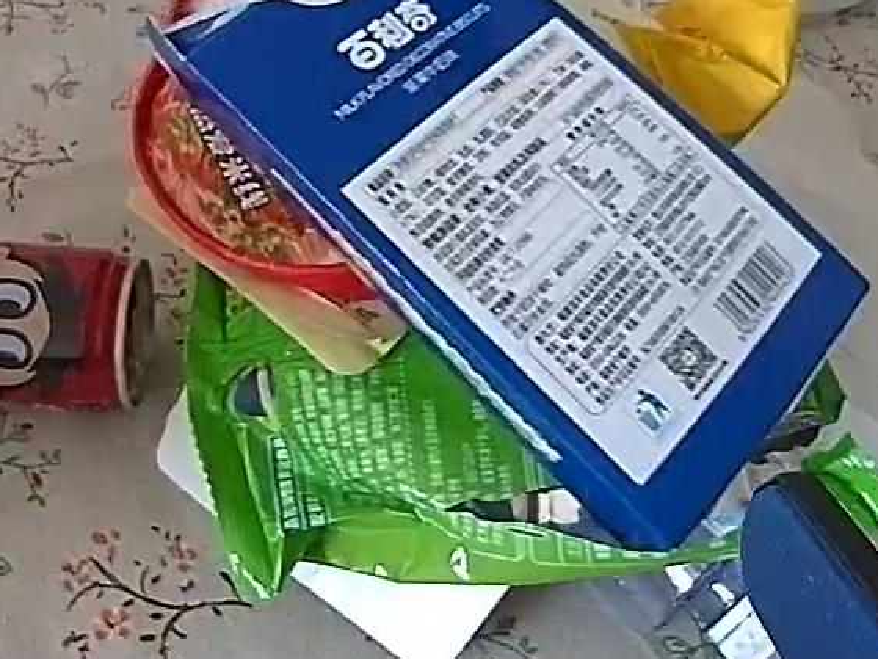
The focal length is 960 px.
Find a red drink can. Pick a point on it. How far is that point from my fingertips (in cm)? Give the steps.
Where the fingertips would meet: at (345, 454), depth ≈ 13.1 cm
Red drink can: at (5, 324), depth ≈ 26.9 cm
Forward = object depth − fingertip depth = 26.9 − 13.1 = 13.8 cm
Right of the fingertips ≈ -10.0 cm
Down from the fingertips ≈ 0.1 cm
Distance = √(forward² + right² + down²) = √(13.8² + (-10.0)² + 0.1²) = 17.0 cm
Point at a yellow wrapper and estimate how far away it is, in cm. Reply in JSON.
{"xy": [737, 25], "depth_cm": 29.1}
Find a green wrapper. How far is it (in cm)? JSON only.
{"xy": [377, 465], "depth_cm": 23.7}
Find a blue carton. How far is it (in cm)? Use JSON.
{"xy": [518, 214], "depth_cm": 21.8}
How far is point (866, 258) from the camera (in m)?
0.360
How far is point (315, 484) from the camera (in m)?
0.252
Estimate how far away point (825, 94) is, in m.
0.439
